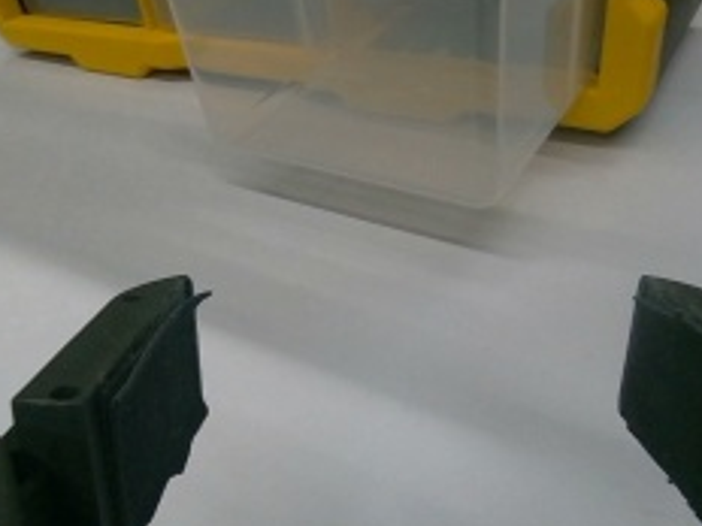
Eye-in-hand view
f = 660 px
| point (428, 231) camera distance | 9.1 inches |
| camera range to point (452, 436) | 6.4 inches |
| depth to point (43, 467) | 2.7 inches |
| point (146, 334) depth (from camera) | 3.3 inches |
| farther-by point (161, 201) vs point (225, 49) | 2.0 inches |
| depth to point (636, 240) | 8.4 inches |
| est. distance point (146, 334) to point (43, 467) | 0.8 inches |
